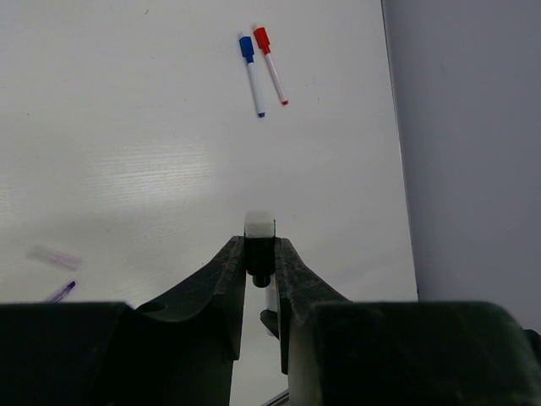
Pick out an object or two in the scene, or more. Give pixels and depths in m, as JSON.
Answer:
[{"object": "black pen cap", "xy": [259, 256], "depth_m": 0.137}, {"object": "blue-capped pen", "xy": [252, 74], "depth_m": 0.441}, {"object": "red-capped pen", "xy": [271, 64], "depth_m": 0.459}, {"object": "grey wall", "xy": [473, 144], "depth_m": 0.589}]

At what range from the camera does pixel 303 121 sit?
1.632 feet

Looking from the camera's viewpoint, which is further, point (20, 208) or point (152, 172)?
point (152, 172)

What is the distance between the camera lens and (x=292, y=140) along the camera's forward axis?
0.485 m

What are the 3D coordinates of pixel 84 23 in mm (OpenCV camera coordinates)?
(-189, -185, 328)

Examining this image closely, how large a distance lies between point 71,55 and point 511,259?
702 millimetres

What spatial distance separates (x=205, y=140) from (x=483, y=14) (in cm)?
51.9

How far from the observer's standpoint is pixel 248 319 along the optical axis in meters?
0.434

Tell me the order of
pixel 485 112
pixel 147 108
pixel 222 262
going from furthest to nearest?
pixel 485 112, pixel 147 108, pixel 222 262

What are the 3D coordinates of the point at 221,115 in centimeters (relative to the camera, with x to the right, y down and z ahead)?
(-6.6, -11.6, 41.7)

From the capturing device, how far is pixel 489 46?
1.801 feet

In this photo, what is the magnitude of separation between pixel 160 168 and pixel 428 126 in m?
0.526

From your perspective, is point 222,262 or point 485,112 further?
point 485,112

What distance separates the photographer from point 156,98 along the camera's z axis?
14.56 inches

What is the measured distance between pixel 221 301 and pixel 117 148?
31.7cm

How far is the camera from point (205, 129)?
1.325ft

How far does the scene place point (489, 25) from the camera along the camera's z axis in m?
0.545

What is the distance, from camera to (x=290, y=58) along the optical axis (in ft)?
1.592
